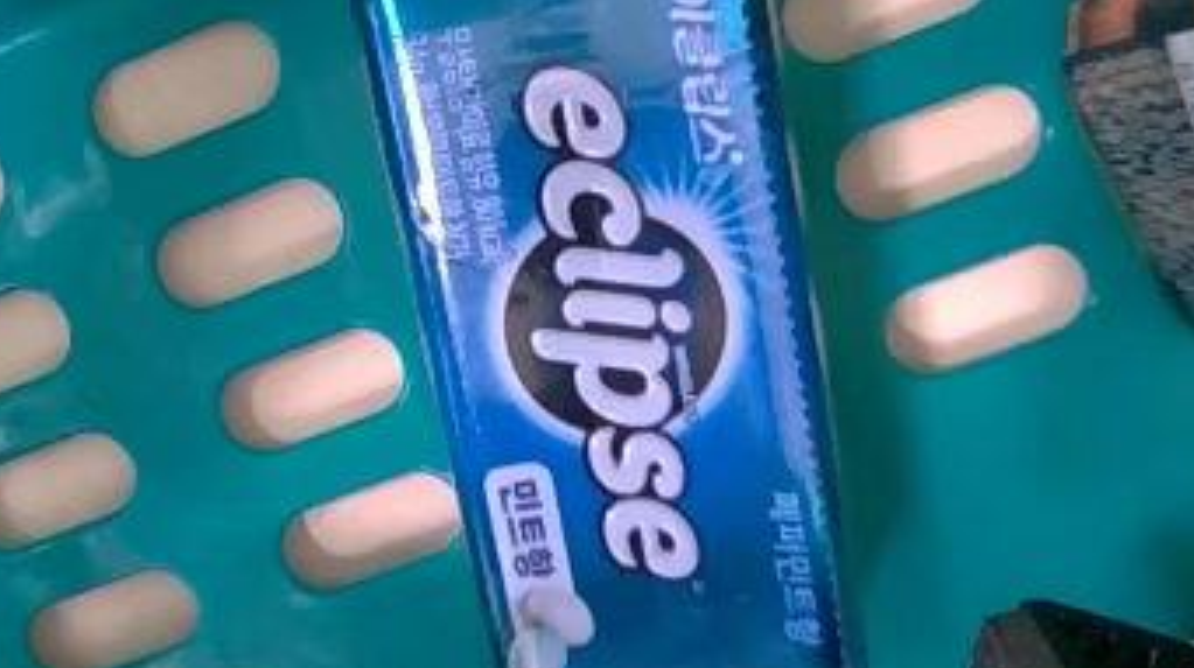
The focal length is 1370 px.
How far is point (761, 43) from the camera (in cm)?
12.9
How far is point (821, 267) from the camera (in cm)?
15.5
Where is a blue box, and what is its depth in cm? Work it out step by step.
Pixel: (579, 89)
Opposite edges: (434, 367), (811, 292)
Size in the image = √((811 - 434)² + (367 - 292)²) = 384 px
Physical size ≈ 3.8 cm
Depth = focal length · physical size / size in the image = 1370 · 3.8 / 384 = 13.6 cm
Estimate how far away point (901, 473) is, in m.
0.16
